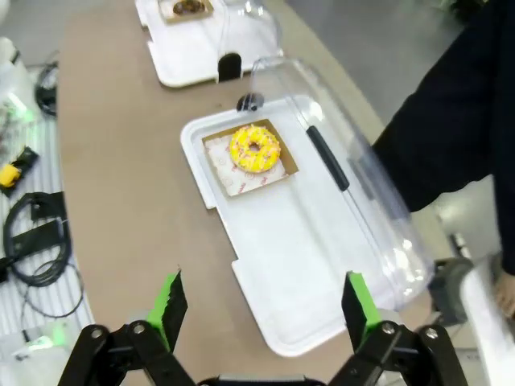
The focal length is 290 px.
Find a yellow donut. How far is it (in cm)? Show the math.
Pixel: (254, 149)
Edges: (236, 131), (271, 167)
Size in pixels = √((271 - 236)² + (167 - 131)²) = 50 px
Actual size ≈ 9.4 cm
Distance = focal length × actual size / size in pixels = 290 × 9.4 / 50 = 54.5 cm
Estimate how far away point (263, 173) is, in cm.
53.8
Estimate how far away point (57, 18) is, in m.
1.631
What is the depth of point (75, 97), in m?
0.557
